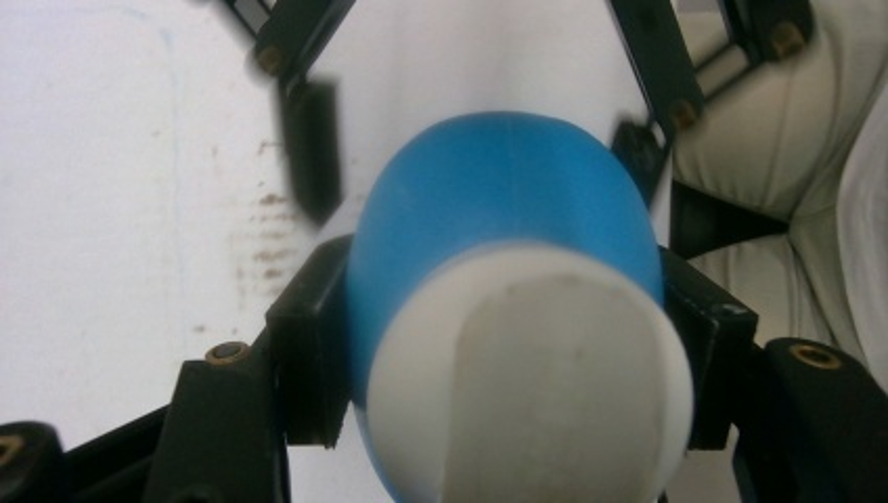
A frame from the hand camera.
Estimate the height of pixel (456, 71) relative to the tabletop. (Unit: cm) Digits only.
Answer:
0.0
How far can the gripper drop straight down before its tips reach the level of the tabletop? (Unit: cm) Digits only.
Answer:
16.1
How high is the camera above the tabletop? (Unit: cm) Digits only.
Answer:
27.4
